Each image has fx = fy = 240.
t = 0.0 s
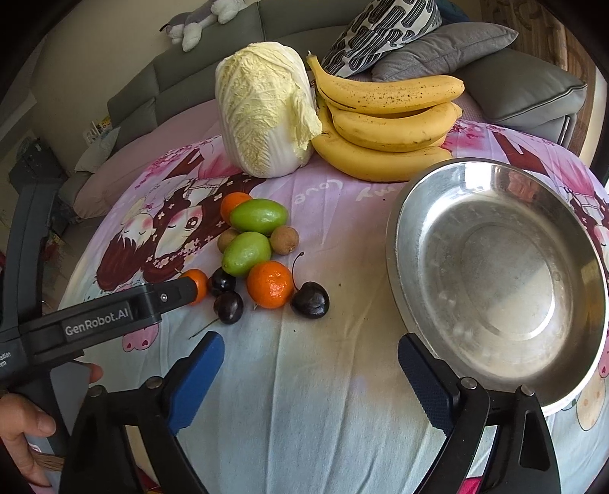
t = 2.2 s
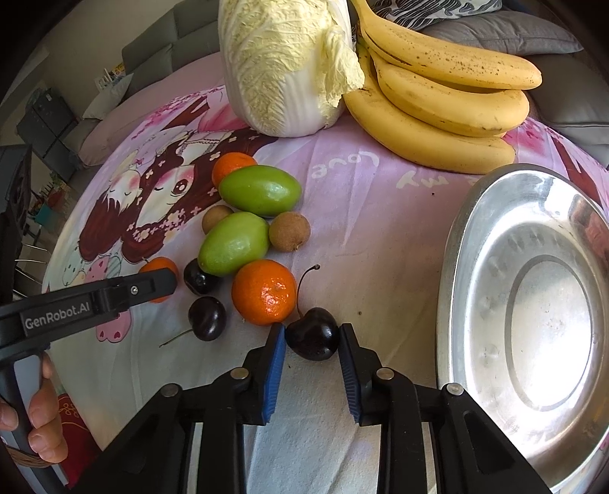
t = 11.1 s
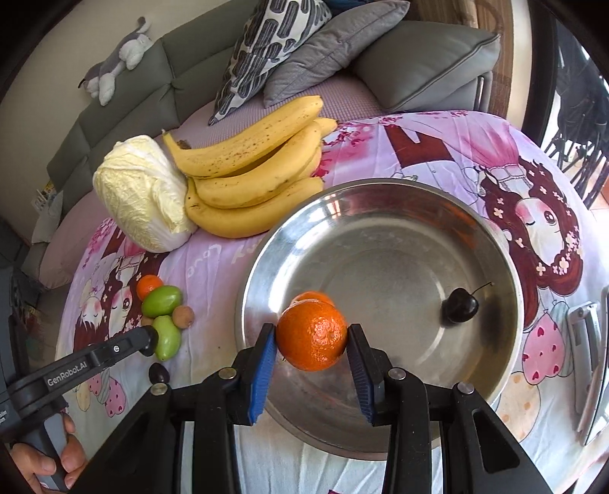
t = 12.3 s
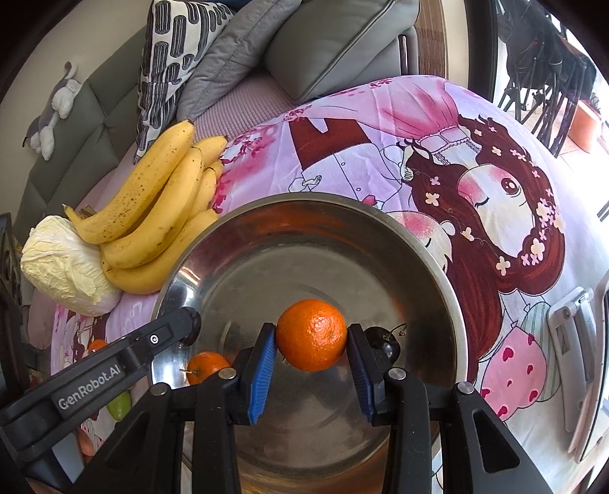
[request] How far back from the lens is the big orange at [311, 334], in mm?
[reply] 101
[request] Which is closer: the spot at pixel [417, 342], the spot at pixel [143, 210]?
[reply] spot at pixel [417, 342]
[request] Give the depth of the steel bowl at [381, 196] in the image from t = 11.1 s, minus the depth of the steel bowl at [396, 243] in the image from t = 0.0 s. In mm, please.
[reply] 63
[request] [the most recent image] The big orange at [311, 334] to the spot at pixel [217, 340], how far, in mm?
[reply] 113
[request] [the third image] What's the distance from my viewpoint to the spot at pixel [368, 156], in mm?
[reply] 291
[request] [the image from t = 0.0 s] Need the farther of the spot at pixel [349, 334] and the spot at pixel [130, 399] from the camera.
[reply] spot at pixel [349, 334]
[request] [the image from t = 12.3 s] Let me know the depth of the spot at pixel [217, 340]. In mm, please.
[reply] 176
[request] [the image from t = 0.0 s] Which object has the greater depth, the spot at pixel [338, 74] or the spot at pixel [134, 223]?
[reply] spot at pixel [338, 74]
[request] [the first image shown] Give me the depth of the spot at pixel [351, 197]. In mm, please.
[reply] 237
